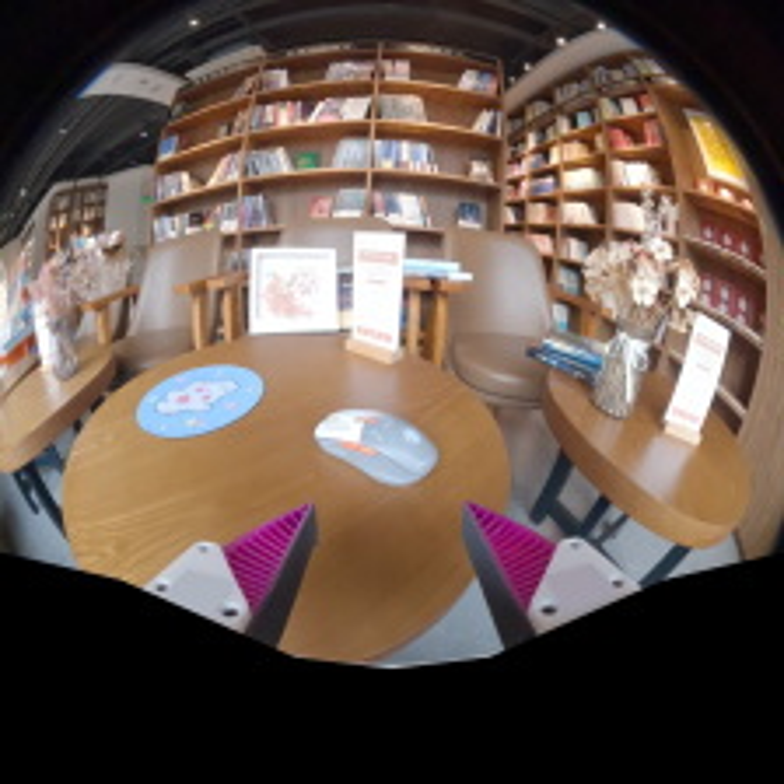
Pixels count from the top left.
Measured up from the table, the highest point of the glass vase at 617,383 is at 14 centimeters.
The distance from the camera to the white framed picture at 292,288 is 91 centimeters.
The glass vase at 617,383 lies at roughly 38 centimeters from the camera.
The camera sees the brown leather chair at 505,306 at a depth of 110 centimeters.
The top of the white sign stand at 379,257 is 21 centimeters above the table.
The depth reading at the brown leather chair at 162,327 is 101 centimeters.
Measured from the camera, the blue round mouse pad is 37 centimeters away.
